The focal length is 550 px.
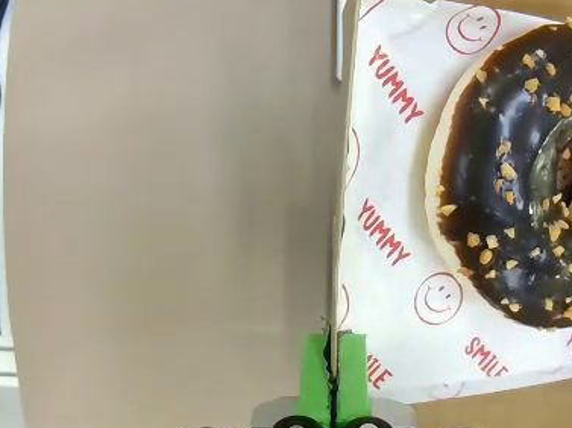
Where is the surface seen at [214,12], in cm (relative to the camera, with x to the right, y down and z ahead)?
(-5.5, -15.2, 39.5)

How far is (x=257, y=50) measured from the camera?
0.403 metres

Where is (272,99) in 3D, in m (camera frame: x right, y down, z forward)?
(-0.011, -0.087, 0.409)

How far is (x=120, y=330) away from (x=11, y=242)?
0.110 m

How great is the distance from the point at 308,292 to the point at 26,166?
24.0 centimetres

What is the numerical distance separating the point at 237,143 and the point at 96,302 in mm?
163

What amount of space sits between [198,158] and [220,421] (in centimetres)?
21.2

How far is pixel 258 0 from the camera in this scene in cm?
39.9

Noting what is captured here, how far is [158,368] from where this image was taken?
41.6 centimetres

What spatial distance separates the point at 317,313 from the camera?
1.415ft

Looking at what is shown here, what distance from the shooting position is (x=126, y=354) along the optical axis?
0.411 meters

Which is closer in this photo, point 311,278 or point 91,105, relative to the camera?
point 91,105

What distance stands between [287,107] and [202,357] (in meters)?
0.205

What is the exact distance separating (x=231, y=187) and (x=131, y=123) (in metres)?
0.089

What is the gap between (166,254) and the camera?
1.339 ft

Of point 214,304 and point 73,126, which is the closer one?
point 73,126

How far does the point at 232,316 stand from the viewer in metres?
0.421

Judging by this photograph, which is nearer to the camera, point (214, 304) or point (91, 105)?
point (91, 105)

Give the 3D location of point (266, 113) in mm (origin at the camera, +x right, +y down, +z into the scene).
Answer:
(-15, -76, 409)

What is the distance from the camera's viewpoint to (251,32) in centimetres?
40.1

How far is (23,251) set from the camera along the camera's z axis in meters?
0.390
